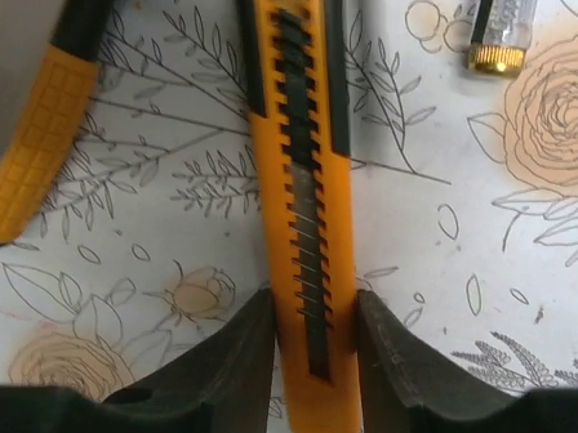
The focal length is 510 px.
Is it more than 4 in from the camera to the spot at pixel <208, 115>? Yes
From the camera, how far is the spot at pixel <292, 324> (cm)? It's roughly 14.3 cm from the lens.
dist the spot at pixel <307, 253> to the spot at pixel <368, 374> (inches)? Just about 1.5 in.
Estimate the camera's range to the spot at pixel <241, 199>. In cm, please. About 14.5 cm from the camera.
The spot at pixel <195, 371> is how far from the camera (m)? Maybe 0.086 m.
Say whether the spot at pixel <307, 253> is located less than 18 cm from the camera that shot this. Yes
